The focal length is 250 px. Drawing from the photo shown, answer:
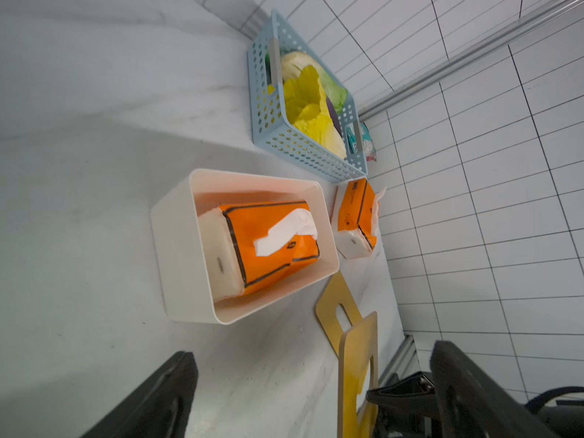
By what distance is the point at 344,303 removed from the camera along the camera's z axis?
52.5 centimetres

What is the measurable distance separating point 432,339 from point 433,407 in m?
0.60

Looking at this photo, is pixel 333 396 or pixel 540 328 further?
pixel 540 328

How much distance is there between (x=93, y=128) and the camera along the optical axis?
0.823ft

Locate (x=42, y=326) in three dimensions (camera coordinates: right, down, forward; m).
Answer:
(-0.190, 0.077, 0.194)

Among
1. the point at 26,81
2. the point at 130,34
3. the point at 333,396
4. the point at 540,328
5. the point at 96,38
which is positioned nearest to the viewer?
the point at 26,81

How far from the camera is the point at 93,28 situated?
0.27m

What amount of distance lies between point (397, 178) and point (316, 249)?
593 mm

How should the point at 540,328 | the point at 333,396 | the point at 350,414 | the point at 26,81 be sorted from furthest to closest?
the point at 540,328 > the point at 333,396 > the point at 26,81 > the point at 350,414

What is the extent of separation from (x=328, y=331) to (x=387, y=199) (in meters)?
0.53

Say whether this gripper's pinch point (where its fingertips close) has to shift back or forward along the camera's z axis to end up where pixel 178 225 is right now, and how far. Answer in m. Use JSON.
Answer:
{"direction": "forward", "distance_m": 0.139}

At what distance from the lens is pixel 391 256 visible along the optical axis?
0.83 meters

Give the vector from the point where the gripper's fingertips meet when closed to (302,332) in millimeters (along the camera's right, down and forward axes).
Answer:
(15, 127, 316)

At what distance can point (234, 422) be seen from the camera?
11.39 inches

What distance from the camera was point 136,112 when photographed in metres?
0.29

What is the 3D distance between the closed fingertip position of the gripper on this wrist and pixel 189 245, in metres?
0.16

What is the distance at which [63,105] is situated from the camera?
237 mm

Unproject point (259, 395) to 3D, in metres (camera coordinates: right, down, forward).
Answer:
(-0.042, 0.217, 0.323)

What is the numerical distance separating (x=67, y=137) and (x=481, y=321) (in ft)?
3.04

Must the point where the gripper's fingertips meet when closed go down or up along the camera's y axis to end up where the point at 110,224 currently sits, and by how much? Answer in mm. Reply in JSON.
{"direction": "up", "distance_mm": 46}

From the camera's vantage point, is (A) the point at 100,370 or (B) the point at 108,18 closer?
(A) the point at 100,370

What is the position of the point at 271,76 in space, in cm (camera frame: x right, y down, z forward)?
(-3.5, -22.8, 42.3)

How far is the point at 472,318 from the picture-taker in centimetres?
68.7

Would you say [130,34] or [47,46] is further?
[130,34]

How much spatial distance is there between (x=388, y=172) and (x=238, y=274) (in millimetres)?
729

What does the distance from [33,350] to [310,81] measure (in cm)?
44.1

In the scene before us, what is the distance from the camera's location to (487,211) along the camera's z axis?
26.11 inches
